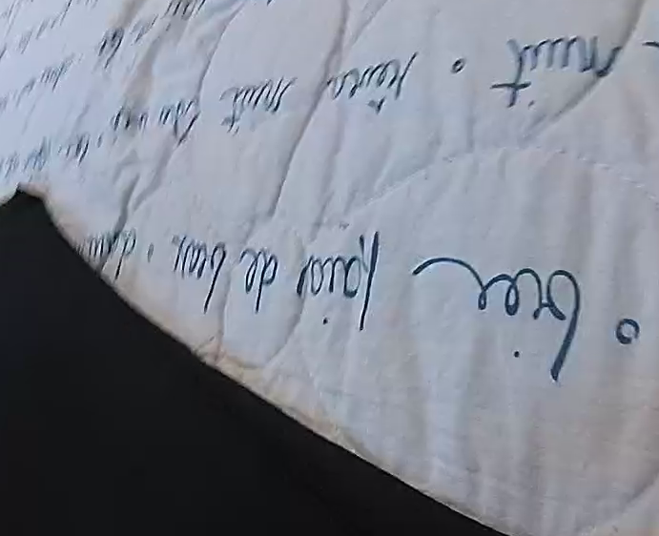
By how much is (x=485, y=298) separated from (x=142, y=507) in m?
0.141

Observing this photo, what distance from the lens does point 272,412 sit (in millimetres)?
210

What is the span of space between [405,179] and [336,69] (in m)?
0.066

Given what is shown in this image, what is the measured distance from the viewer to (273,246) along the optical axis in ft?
0.799

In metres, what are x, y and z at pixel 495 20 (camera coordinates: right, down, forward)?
(0.050, -0.078, 0.207)

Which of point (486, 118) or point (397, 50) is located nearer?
point (486, 118)

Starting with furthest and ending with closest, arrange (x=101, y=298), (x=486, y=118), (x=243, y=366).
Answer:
1. (x=101, y=298)
2. (x=243, y=366)
3. (x=486, y=118)

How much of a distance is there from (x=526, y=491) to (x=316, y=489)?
0.209 ft

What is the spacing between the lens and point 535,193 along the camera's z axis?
0.583 ft

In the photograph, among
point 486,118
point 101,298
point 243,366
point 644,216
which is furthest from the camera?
point 101,298

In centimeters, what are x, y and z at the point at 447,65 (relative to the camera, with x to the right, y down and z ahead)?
(3.6, -6.4, 21.4)

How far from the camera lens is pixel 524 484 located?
15.3 cm

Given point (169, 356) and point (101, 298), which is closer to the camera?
point (169, 356)

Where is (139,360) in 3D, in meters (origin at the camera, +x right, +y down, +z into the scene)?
(-0.072, 0.034, 0.262)

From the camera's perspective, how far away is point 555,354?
0.159 meters

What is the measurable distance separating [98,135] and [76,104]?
0.058 m

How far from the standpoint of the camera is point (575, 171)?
17.1 centimetres

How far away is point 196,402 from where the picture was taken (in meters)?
0.234

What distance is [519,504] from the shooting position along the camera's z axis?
15.2cm

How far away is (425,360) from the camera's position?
18.4 centimetres

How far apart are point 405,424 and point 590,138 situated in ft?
0.290

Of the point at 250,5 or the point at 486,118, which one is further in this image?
the point at 250,5

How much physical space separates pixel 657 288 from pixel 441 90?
0.096 metres
